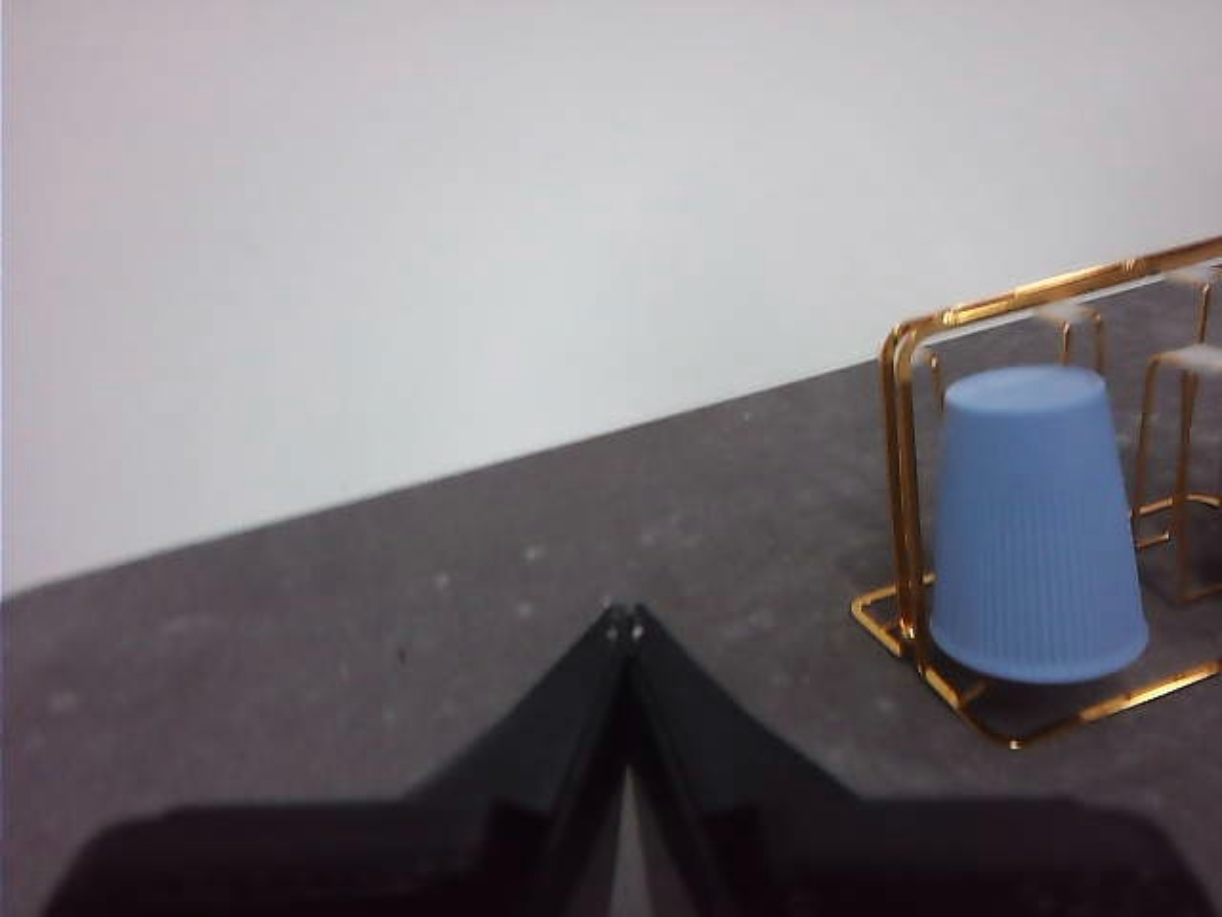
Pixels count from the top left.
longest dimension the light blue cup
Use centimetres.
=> 12.4
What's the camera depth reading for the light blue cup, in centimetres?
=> 33.0
